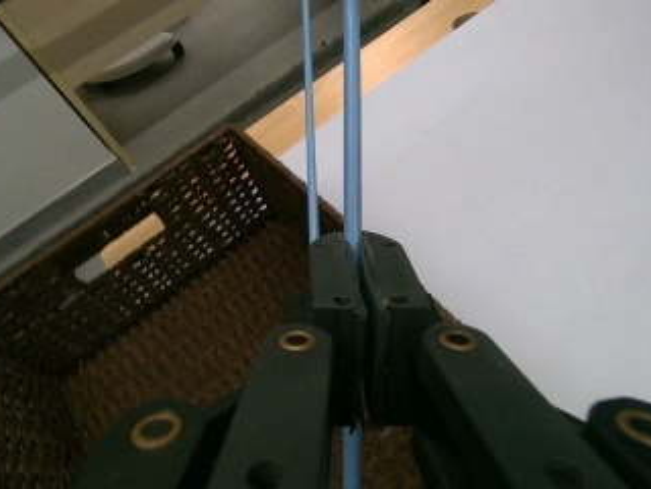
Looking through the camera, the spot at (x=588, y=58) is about 18.4 in away.
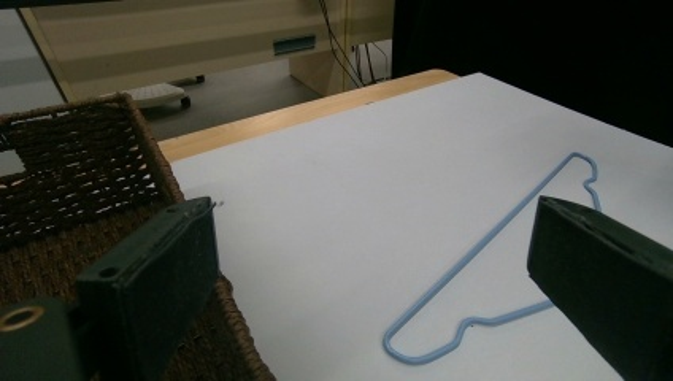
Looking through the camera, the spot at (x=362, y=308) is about 11.0 in away.
